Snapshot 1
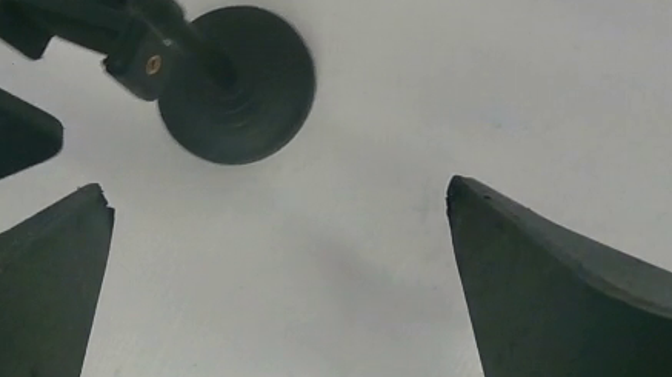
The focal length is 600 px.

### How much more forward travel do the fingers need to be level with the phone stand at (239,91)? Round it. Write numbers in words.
Nineteen centimetres

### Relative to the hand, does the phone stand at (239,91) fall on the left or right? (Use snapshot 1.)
Left

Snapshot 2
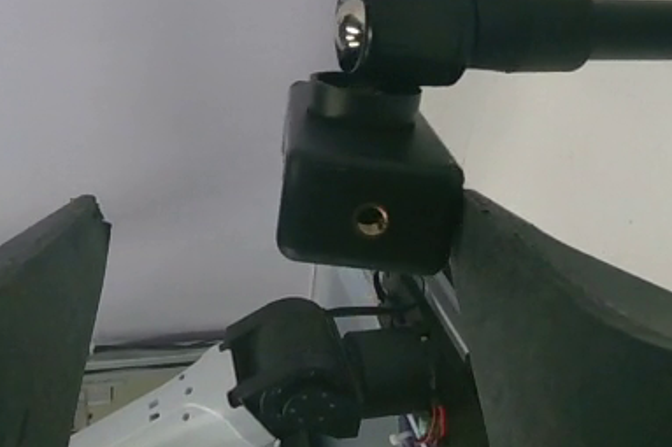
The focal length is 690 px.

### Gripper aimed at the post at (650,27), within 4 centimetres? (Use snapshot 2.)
No

